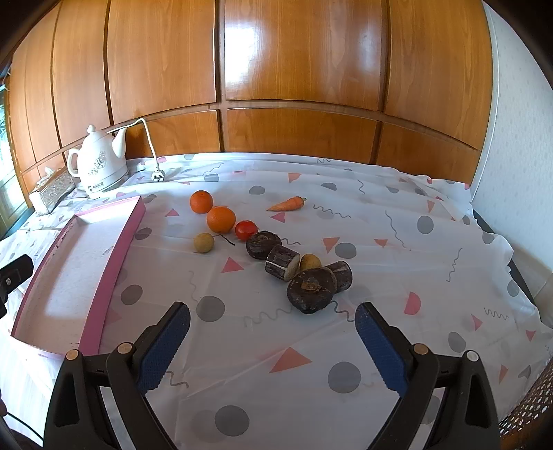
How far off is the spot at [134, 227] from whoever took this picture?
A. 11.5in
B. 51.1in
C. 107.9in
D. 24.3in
A.
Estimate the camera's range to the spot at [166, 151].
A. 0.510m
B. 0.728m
A.
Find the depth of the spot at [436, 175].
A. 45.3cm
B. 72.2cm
A.
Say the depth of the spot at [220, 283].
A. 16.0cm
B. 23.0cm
B.
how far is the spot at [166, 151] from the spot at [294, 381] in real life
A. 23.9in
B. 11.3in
A.
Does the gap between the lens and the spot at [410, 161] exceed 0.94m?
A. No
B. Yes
A.
